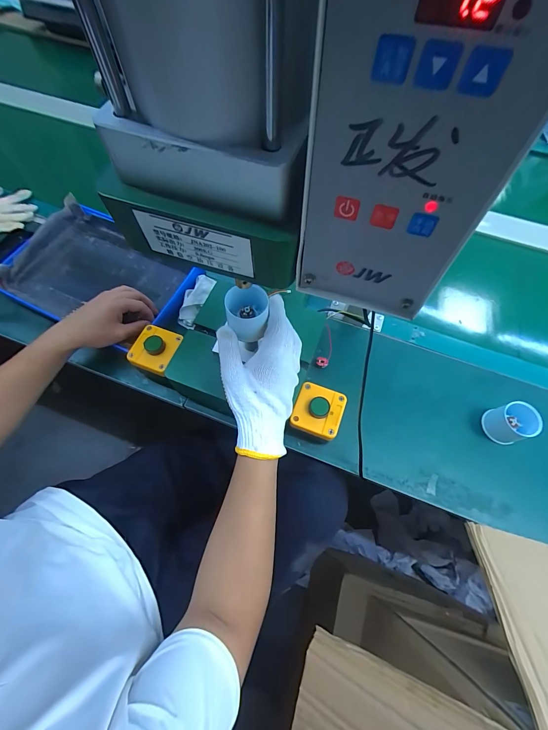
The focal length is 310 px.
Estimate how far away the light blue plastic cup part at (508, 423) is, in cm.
46.1
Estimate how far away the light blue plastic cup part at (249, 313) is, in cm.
38.2
